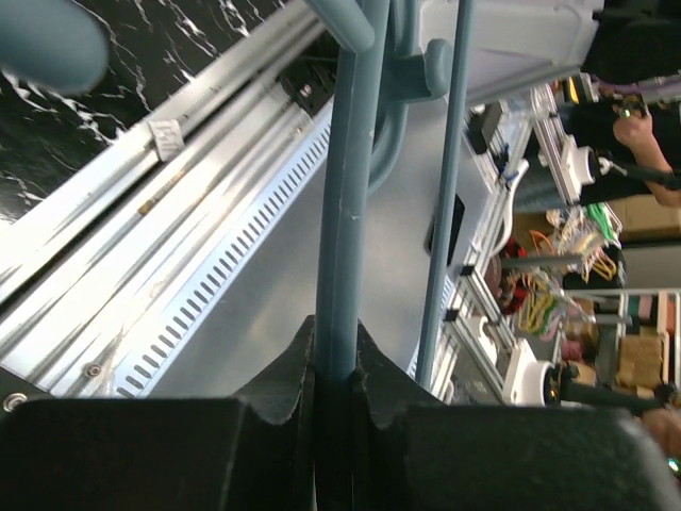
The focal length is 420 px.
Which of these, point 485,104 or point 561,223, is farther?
point 561,223

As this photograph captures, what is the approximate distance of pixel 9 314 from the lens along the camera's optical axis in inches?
12.11

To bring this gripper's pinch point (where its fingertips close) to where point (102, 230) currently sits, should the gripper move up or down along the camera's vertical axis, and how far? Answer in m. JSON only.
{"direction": "up", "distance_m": 0.044}

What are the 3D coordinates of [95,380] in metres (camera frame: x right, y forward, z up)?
(-0.206, 0.343, -0.101)

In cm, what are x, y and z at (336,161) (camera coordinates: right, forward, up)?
(-0.1, 9.0, 2.1)

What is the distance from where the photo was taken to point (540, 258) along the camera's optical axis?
1982 mm

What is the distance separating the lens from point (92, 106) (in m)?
0.357

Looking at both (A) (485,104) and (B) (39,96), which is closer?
(B) (39,96)

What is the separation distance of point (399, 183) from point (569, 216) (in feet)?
7.959

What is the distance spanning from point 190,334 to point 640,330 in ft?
13.549

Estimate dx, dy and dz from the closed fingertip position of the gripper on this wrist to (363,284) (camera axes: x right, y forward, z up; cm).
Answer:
(3.3, 45.5, -1.8)

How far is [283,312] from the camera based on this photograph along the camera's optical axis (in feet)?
1.619

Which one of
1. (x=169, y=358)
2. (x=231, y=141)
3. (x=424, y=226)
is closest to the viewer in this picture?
(x=169, y=358)

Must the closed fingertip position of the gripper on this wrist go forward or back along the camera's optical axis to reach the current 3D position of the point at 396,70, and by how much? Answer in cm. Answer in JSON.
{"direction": "back", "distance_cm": 3.3}

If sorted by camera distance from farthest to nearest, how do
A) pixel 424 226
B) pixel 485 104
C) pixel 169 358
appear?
pixel 485 104
pixel 424 226
pixel 169 358

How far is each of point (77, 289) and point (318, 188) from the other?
305mm

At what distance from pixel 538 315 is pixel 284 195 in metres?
2.396

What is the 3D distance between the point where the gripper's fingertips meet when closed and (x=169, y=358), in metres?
0.068

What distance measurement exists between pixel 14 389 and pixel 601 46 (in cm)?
59.2

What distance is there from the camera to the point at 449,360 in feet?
0.369

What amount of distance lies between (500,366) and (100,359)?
14.13 inches

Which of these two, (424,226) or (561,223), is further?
(561,223)

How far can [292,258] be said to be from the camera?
1.671ft

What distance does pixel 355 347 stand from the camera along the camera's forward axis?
0.318ft

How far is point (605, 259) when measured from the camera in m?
2.929

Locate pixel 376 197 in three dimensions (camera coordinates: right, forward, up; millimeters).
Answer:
(52, 639, 95)

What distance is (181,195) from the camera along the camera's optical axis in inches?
16.24
